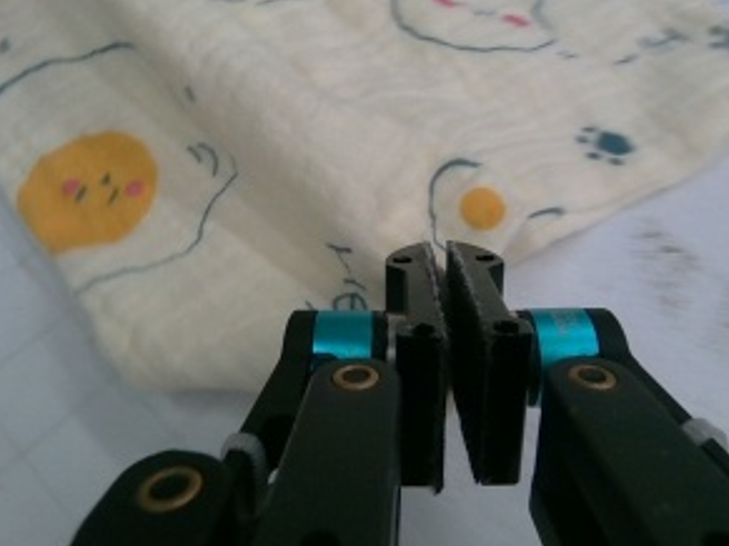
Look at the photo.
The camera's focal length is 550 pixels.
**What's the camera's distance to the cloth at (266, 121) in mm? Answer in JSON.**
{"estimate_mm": 131}

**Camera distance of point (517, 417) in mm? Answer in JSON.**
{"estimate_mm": 76}

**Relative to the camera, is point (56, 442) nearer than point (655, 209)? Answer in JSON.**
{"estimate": true}

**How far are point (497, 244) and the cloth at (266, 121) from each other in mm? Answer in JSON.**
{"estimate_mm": 64}

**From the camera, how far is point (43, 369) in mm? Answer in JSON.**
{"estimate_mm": 120}

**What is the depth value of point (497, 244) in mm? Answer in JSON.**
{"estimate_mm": 136}

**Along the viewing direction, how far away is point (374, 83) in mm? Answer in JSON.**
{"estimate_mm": 158}

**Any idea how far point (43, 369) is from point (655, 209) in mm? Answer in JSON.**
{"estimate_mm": 157}

